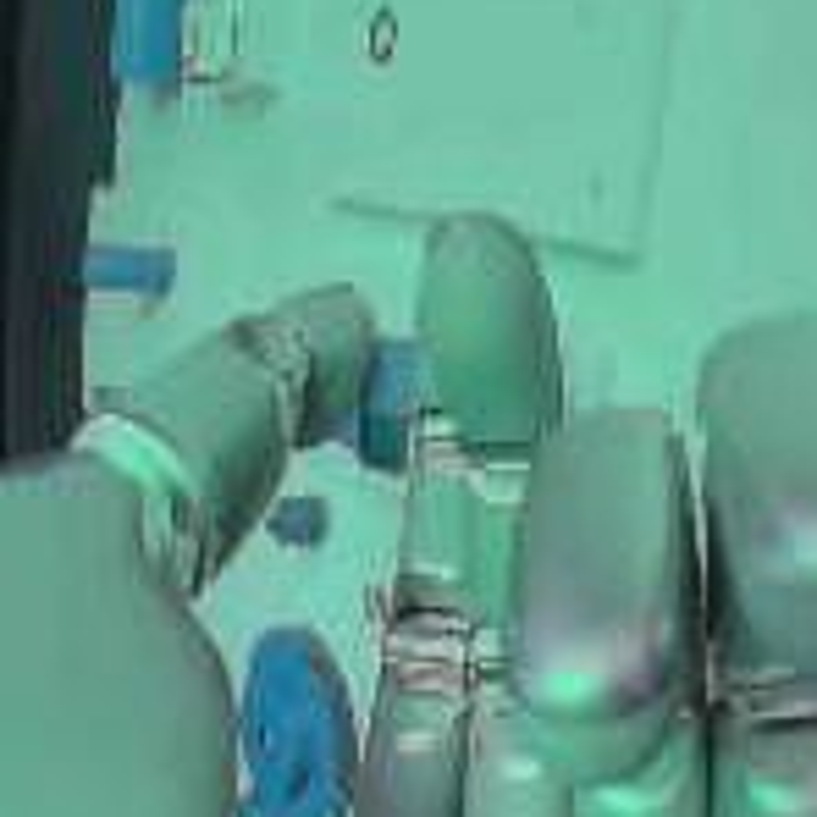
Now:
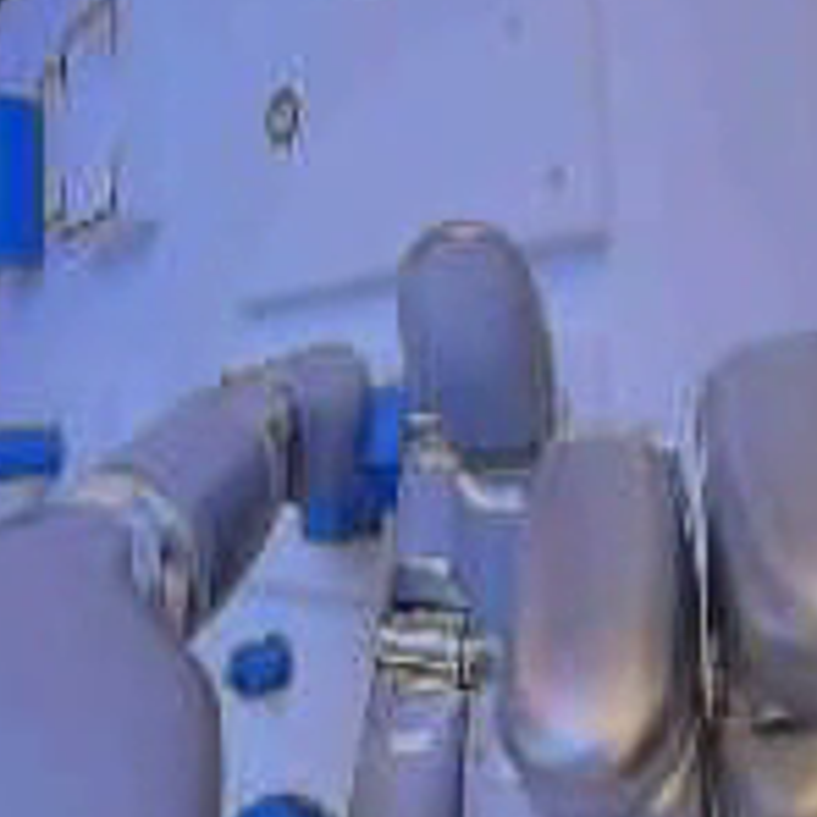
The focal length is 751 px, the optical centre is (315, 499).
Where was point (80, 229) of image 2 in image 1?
[206, 79]
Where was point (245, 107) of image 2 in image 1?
[352, 13]
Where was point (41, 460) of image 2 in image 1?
[156, 278]
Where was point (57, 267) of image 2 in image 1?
[189, 102]
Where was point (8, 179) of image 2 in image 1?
[151, 5]
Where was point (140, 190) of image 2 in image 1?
[260, 59]
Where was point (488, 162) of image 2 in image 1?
[544, 146]
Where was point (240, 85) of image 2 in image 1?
out of view
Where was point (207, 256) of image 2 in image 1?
[308, 140]
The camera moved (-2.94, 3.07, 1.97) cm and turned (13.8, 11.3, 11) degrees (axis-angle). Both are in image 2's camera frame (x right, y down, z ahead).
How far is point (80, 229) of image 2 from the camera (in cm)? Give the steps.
Same point in image 1: (206, 79)
Lens distortion: too large to triangulate
Depth by eye ≈ 25.0 cm
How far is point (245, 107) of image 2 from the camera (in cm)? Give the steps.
Same point in image 1: (352, 13)
Lens distortion: too large to triangulate
Depth by eye ≈ 20.9 cm
